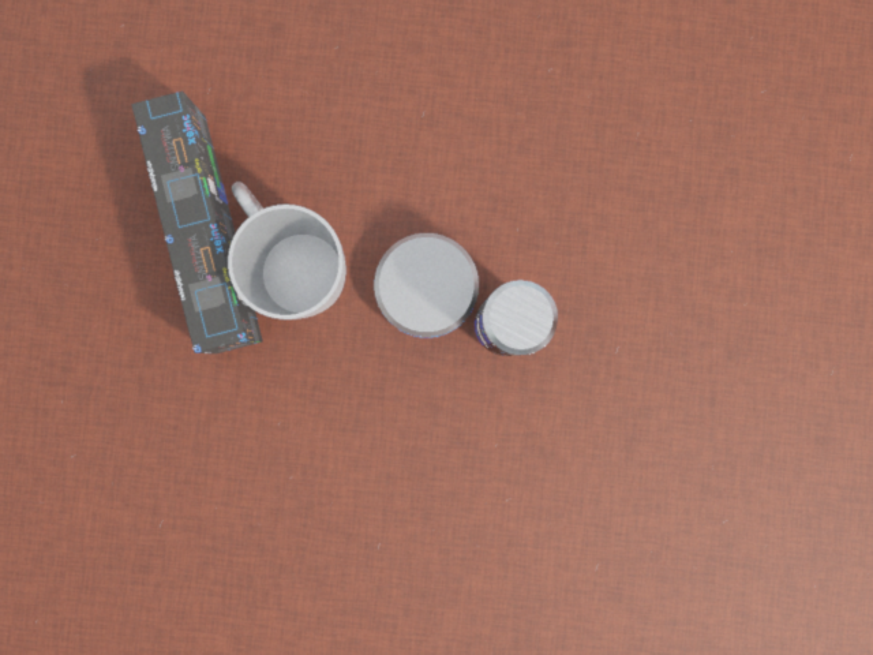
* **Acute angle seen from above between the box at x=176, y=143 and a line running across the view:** 75 deg
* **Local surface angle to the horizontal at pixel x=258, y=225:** 87 deg
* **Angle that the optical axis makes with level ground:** 88 deg
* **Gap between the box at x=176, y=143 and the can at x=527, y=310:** 18 centimetres
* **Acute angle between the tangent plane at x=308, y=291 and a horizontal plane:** 0 deg
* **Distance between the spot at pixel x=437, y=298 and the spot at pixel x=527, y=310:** 12 centimetres
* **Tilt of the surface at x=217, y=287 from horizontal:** 0 deg
